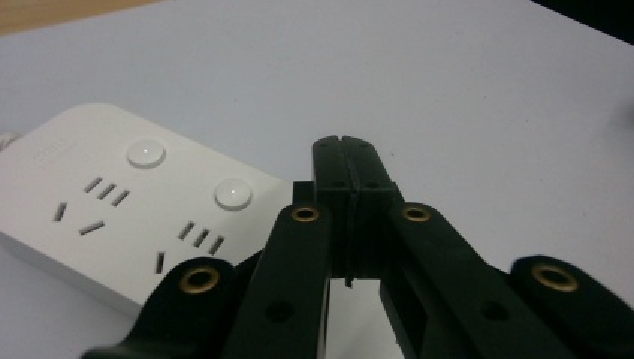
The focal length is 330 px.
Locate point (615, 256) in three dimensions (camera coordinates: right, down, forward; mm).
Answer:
(173, 44, 187)

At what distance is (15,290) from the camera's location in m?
0.13

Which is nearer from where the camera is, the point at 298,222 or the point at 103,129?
the point at 298,222

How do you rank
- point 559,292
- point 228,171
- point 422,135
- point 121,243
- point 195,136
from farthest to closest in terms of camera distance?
point 422,135 → point 195,136 → point 228,171 → point 121,243 → point 559,292

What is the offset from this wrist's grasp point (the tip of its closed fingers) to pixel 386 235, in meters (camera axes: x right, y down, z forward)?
(0.007, 0.012, -0.032)

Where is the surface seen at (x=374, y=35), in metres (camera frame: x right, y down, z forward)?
(0.054, -0.135, 0.302)

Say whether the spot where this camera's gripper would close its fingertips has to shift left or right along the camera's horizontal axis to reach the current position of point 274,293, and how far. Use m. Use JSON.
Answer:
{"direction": "left", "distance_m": 0.017}

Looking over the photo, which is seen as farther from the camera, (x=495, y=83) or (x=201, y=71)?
(x=495, y=83)

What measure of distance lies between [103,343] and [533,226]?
0.22m

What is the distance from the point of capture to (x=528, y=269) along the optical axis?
0.201 feet

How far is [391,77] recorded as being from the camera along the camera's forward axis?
0.26 m

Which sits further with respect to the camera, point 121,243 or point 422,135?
point 422,135

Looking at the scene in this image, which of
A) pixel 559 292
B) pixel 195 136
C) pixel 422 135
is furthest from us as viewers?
pixel 422 135

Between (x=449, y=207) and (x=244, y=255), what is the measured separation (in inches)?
4.97

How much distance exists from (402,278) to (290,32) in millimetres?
263

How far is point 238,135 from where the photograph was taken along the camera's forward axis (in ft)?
0.65

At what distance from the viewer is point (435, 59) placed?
0.29 meters

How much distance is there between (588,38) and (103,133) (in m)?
0.50

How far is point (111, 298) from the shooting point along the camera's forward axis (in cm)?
11.7

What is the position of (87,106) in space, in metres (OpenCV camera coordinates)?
(-0.107, -0.034, 0.150)

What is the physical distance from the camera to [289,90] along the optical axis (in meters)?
0.23

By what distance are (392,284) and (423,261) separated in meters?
0.02

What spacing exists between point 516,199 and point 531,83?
153 mm

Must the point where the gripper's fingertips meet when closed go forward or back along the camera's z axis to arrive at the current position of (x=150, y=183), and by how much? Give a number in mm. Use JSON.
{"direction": "forward", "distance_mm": 20}

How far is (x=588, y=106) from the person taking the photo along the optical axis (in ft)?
0.93

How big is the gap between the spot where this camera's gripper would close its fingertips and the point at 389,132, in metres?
0.12

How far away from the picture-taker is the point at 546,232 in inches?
7.47
